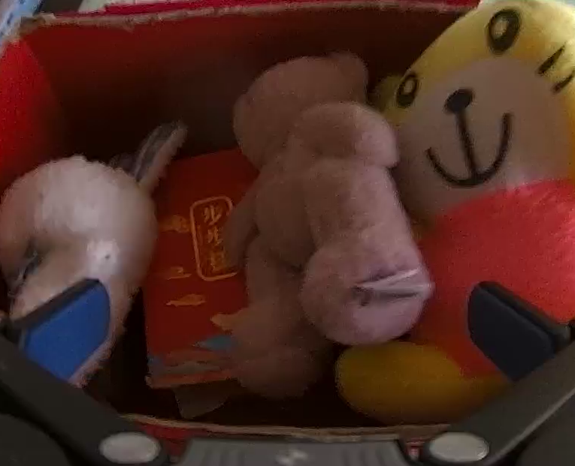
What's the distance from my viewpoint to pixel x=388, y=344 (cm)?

19.6 centimetres.

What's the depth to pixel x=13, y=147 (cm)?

26.3 centimetres.

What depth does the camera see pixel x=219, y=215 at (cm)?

28.9 centimetres.

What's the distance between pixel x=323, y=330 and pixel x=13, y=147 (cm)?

18.7 centimetres.

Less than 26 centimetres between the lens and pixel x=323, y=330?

Yes.

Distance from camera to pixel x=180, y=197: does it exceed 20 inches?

No.

